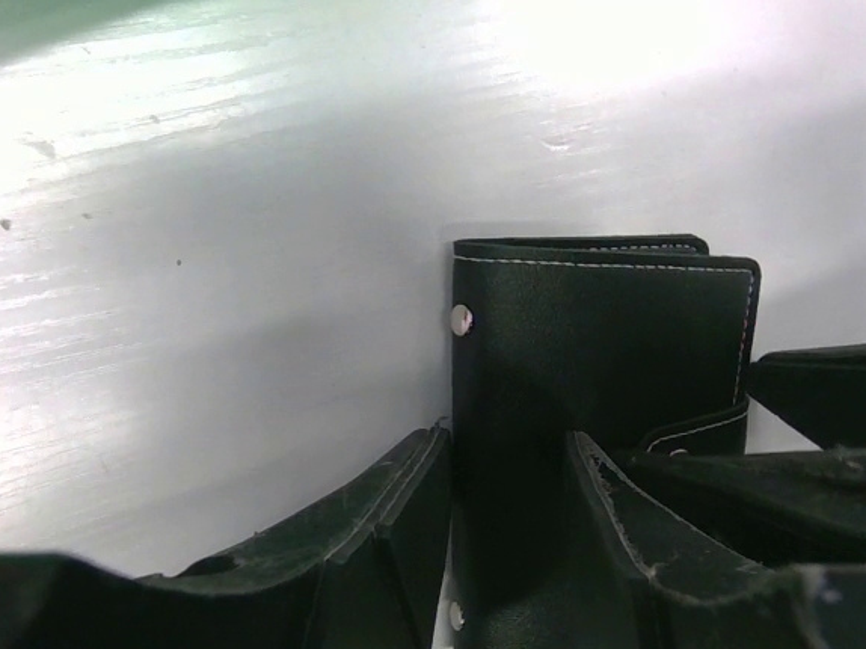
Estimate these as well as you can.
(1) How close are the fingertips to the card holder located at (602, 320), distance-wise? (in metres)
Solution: Around 0.035 m
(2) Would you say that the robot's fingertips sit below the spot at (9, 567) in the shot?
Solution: Nope
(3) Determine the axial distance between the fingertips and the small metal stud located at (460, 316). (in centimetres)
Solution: Around 1.7 cm
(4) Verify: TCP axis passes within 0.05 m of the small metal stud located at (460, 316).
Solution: Yep
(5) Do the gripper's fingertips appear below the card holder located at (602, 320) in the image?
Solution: Yep
